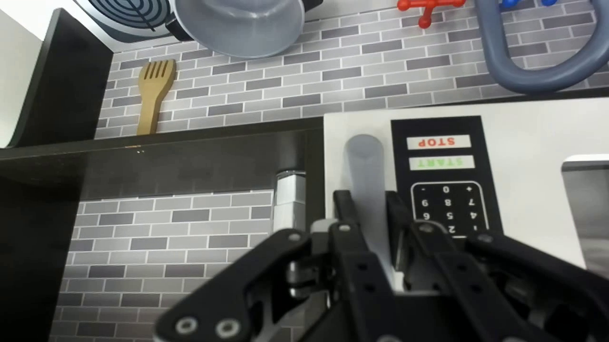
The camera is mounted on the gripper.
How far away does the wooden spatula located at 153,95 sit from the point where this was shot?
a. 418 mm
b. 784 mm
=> a
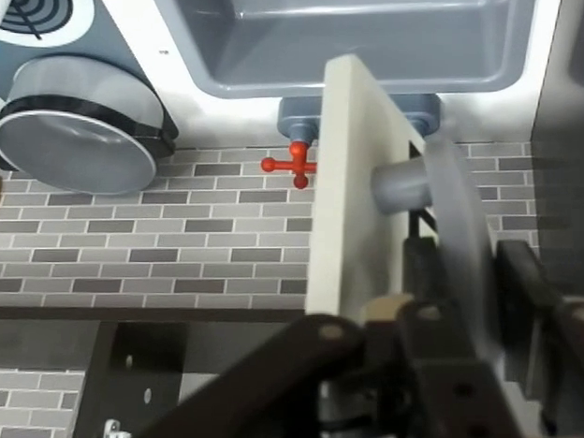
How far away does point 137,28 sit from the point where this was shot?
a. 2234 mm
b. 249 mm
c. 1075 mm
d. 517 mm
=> d
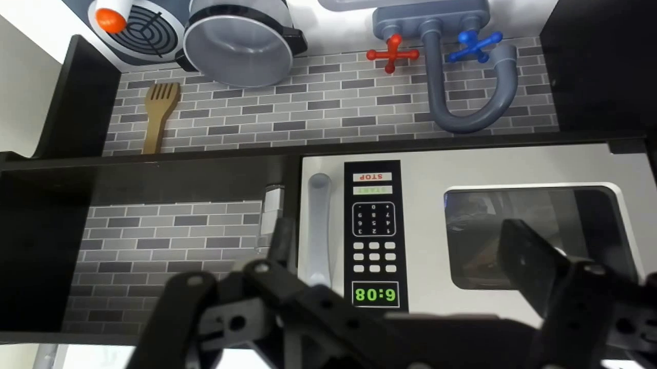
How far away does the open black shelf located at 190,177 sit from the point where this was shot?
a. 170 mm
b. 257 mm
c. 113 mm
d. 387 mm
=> d
